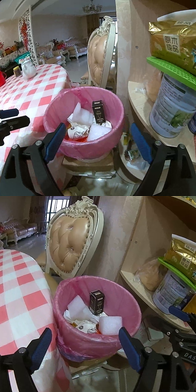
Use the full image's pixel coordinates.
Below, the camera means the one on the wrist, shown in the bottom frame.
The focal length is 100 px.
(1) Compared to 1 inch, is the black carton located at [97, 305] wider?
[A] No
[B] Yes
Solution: B
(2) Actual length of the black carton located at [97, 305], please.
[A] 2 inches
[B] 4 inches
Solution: B
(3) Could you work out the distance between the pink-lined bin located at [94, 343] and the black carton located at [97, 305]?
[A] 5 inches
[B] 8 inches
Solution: B
